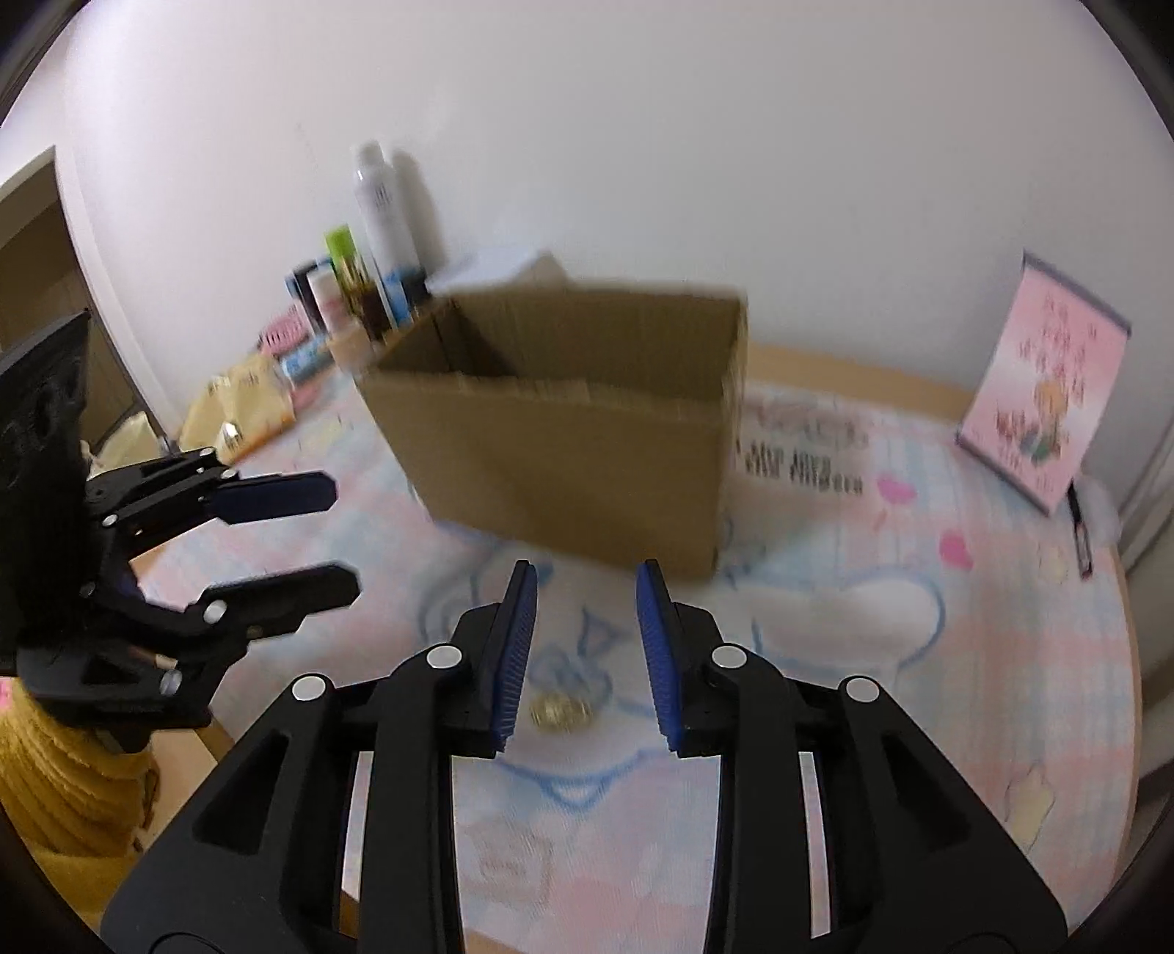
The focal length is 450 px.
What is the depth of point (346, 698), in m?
0.068
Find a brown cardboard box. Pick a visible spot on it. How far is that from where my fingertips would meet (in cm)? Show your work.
Where the fingertips would meet: pixel (588, 588), depth ≈ 12.9 cm
Brown cardboard box: pixel (560, 419), depth ≈ 16.7 cm
Ahead = object depth − fingertip depth = 16.7 − 12.9 = 3.8 cm
Right of the fingertips ≈ -1.0 cm
Down from the fingertips ≈ -5.3 cm
Total distance = √(ahead² + right² + down²) = √(3.8² + (-1.0)² + (-5.3)²) = 6.6 cm
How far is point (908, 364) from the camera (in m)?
0.340
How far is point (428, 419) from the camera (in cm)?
19.8
